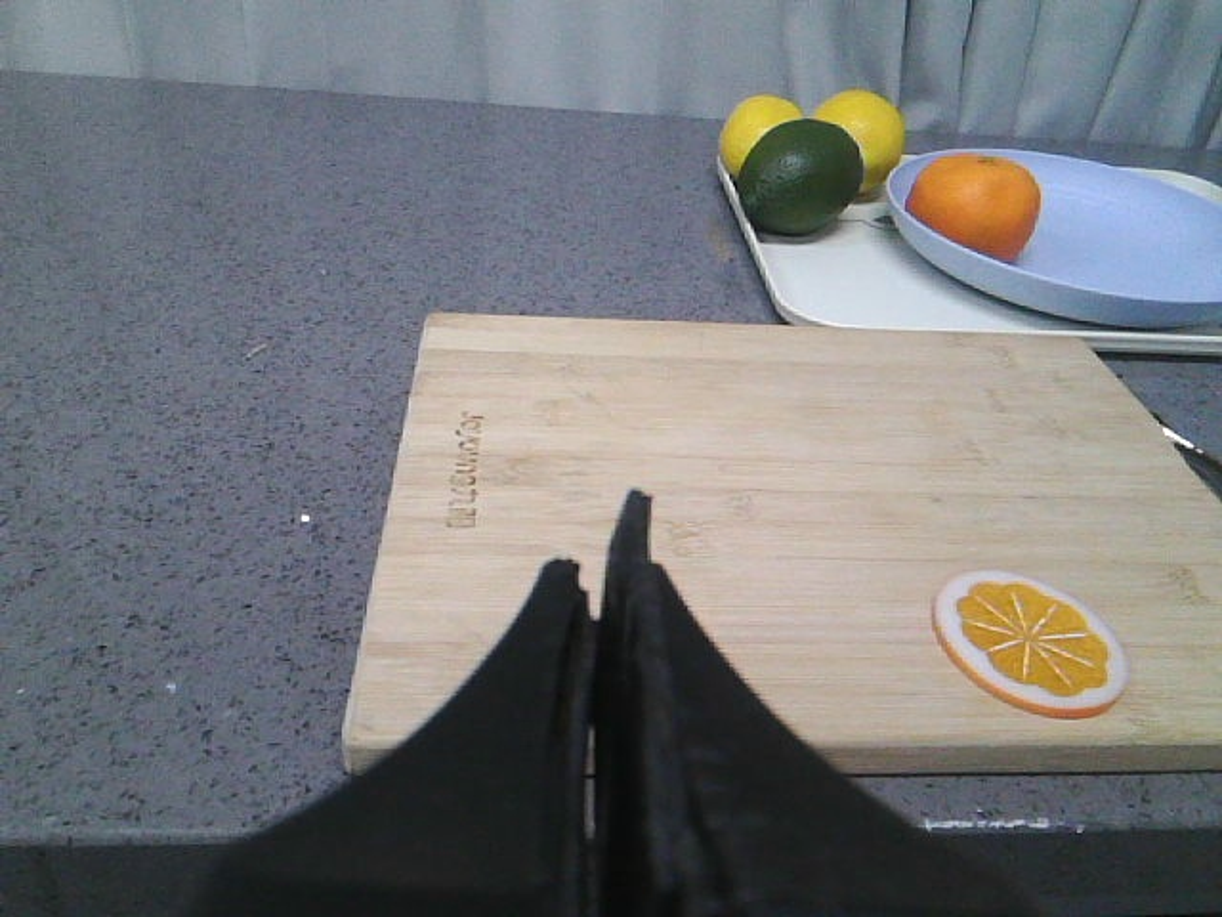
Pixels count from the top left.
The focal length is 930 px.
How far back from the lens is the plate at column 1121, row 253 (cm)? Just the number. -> 61.4
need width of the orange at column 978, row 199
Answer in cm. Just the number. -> 7.0
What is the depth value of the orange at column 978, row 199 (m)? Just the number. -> 0.525
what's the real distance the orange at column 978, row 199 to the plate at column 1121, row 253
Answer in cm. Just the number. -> 15.6
